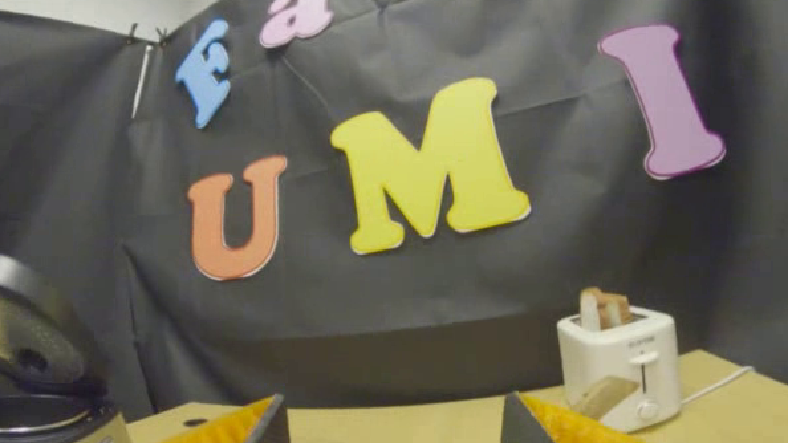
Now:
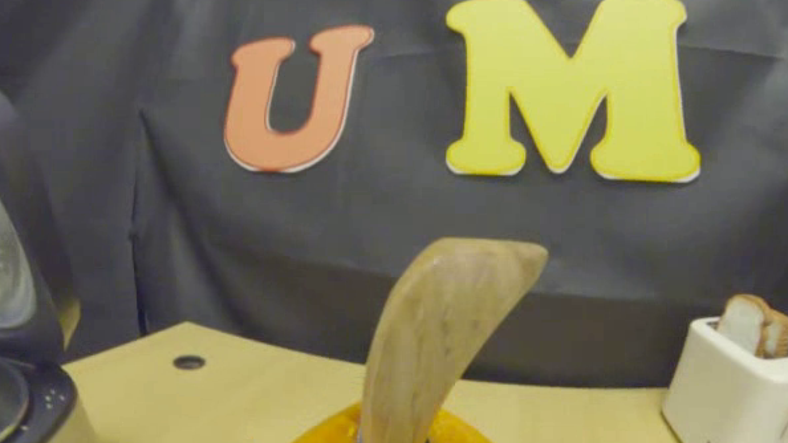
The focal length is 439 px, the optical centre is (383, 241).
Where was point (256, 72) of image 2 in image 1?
[208, 203]
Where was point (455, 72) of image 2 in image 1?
[344, 180]
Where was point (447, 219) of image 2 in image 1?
[362, 286]
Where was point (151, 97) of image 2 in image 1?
[129, 230]
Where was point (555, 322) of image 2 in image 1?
[459, 347]
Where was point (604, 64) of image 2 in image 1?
[442, 148]
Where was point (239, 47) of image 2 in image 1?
[191, 184]
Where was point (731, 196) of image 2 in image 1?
[561, 219]
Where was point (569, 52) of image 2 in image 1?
[417, 146]
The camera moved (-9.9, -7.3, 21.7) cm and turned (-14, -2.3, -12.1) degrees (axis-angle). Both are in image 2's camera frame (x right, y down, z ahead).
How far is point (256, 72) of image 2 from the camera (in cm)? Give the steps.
Same point in image 1: (208, 203)
Lens distortion: too large to triangulate
Depth by eye: about 80.2 cm
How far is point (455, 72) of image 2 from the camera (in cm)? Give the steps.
Same point in image 1: (344, 180)
Lens distortion: too large to triangulate
Depth by eye: about 61.3 cm
